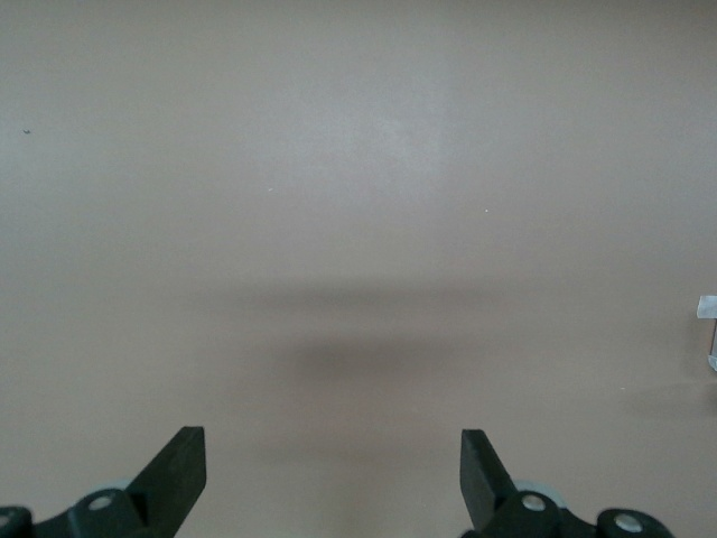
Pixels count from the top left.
**Question:** Can you tell how far pixel x=614, y=286 is from the camera?
**Answer:** 56.5cm.

**Question:** what is distance of pixel x=328, y=240 to the camera
**Answer:** 56.2cm.

**Question:** Pixel x=533, y=247: more than 27cm from the lens or not? (yes/no)
**Answer:** Yes.

**Question:** how far away is pixel x=534, y=56 from the camera in this shot
**Answer:** 52.1cm.

**Question:** At what distance from the camera does pixel x=545, y=327 appear?
**Answer:** 57.6cm.

**Question:** dist pixel x=614, y=286 to pixel x=534, y=56?
**Answer:** 30.8cm.

